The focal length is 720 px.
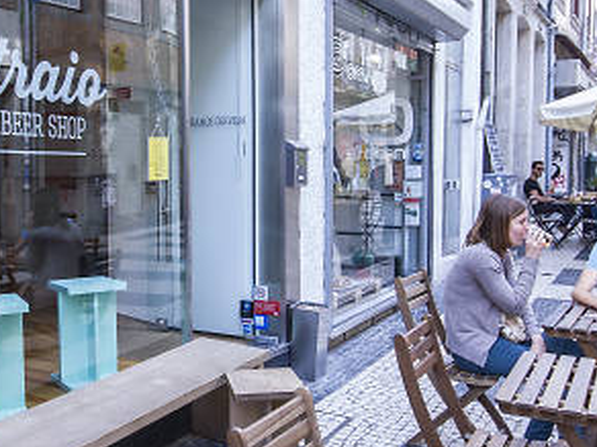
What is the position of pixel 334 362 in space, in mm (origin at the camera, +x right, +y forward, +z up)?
(253, 5606, -1057)

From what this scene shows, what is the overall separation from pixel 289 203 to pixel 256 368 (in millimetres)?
1699

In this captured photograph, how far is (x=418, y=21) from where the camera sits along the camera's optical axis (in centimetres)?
781

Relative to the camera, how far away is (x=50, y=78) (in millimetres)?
3746

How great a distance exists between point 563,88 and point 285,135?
17.6 metres

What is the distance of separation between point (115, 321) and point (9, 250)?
0.76 metres

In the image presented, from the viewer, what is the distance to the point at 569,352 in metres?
4.19

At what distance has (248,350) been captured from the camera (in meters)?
4.09

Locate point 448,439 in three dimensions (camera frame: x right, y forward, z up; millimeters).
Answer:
(803, 4110, -1182)

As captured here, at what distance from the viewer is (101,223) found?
14.8 feet

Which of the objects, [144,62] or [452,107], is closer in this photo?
[144,62]

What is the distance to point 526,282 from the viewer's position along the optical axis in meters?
4.04

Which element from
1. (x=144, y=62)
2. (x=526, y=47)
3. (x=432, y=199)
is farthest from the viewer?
(x=526, y=47)

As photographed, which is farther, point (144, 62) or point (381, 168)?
point (381, 168)

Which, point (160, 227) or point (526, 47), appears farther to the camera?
point (526, 47)

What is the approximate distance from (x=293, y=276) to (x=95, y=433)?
9.17ft

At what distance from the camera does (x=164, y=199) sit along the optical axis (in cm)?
473

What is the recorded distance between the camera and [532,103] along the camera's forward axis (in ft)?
53.7

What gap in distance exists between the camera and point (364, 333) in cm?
649

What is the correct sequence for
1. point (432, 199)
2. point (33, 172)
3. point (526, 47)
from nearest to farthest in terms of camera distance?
1. point (33, 172)
2. point (432, 199)
3. point (526, 47)

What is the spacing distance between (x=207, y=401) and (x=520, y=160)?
12.6 m

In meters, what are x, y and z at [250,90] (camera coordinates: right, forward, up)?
(-0.37, 5.31, 0.99)

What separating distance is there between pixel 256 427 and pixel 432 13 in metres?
6.08
